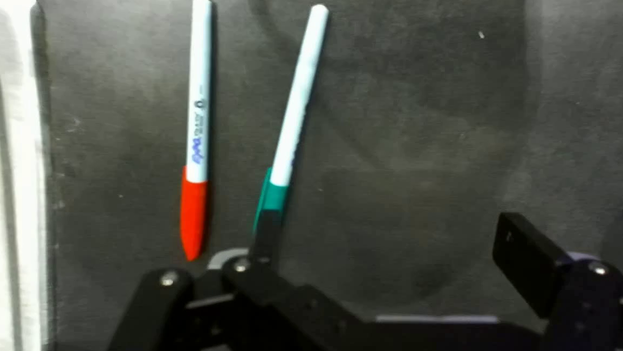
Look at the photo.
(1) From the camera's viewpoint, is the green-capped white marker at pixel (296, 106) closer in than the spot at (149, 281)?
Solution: no
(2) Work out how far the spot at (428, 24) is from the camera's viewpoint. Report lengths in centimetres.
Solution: 19.0 cm
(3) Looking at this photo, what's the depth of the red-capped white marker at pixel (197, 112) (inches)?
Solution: 8.0 in
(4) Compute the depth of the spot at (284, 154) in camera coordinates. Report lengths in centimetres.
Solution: 20.6 cm
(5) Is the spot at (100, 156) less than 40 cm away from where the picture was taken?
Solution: yes
